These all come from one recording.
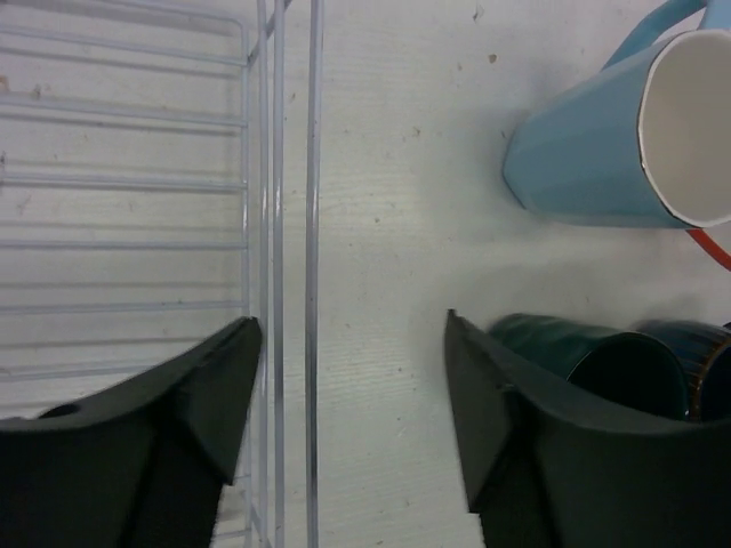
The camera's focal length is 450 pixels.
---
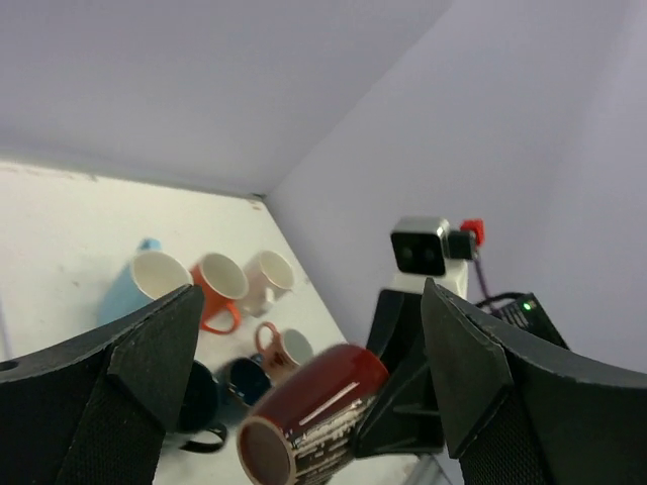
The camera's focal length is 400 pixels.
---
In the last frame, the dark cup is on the left.
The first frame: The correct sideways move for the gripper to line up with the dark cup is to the right.
